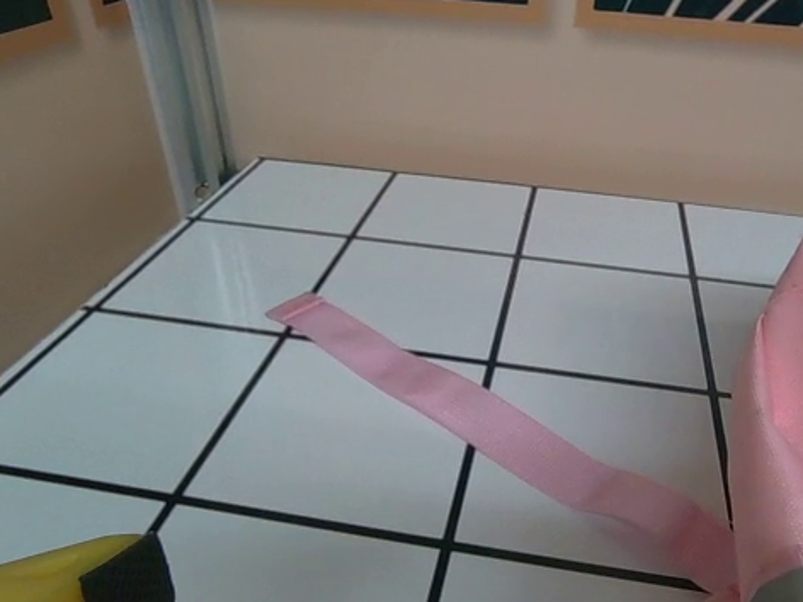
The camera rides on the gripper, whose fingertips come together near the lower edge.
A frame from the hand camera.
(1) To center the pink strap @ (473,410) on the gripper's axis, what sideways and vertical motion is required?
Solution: left 0.3 inches; down 3.3 inches
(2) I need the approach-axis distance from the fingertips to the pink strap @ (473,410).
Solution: 6.7 inches
